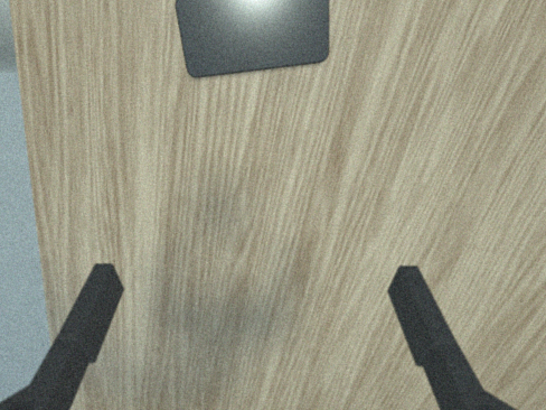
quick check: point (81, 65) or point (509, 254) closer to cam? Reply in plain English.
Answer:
Point (81, 65) is nearer the lens.
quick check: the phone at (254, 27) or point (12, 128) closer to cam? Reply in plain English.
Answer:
The phone at (254, 27) is nearer the lens.
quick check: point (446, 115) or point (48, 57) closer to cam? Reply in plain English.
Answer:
Point (48, 57) is nearer the lens.
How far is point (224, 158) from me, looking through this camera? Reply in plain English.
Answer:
354 millimeters from the camera.
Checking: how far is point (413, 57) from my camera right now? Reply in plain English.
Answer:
339 millimeters from the camera.
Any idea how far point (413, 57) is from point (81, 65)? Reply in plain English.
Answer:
~334 millimeters
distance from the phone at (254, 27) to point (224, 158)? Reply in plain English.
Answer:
About 129 millimeters apart.
